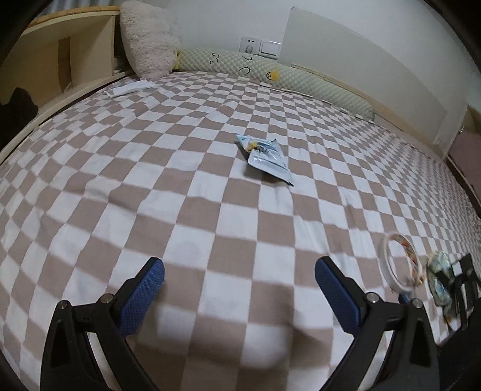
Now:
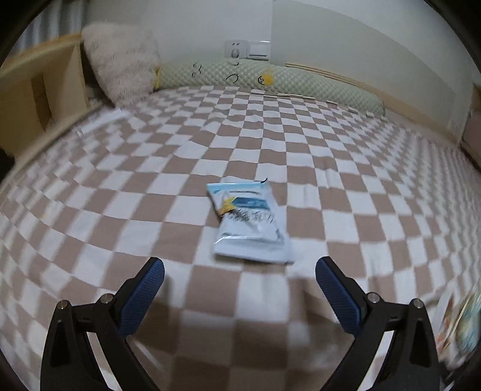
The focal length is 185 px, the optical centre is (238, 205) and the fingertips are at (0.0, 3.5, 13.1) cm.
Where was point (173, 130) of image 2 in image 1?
[200, 102]
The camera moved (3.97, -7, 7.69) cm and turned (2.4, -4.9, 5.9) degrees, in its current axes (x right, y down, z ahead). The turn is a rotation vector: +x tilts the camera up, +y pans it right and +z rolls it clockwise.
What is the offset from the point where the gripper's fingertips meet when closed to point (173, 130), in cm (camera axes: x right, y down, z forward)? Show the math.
Match in image 1: (200, 102)
Lens distortion: noticeable, but triangulation still works here
Corrected for the turn = (200, 102) rotated by (-2.4, 4.9, -5.9) degrees = (207, 117)
Shift in x = 207 − 173 = 34 px
Pixels from centre = 207 − 238 = -31 px
Depth = (focal length × move right − pixels from centre × move ahead) / shift = (185 × 3.97 − (-31) × 7.69) / 34 = (734.45 − (-238.39)) / 34 = 972.84 / 34 = 28.6 cm
Right of the camera ≈ -11.1 cm
Down from the camera ≈ -12.8 cm
From the fingertips = (right, down, depth) − fingertips = (-11.1, -12.8, 28.6) − (0.0, 3.5, 13.1) = (-11.1, -16.3, 15.5) cm
Would closing now pinch that exact spot? no
